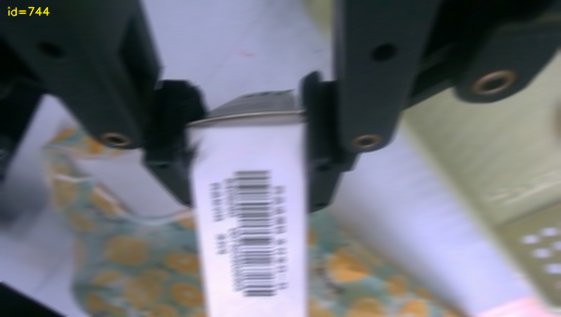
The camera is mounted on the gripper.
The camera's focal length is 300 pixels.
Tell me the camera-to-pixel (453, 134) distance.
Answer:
9.8 inches
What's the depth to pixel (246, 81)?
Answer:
10.0 inches
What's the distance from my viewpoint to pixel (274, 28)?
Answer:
9.1 inches
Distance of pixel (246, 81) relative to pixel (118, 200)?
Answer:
8.2 inches
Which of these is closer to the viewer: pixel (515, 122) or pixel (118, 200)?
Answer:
Pixel (515, 122)
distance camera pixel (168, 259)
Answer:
14.5 inches
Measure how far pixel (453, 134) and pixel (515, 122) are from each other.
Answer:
1.8 inches
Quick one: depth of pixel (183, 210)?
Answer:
13.1 inches
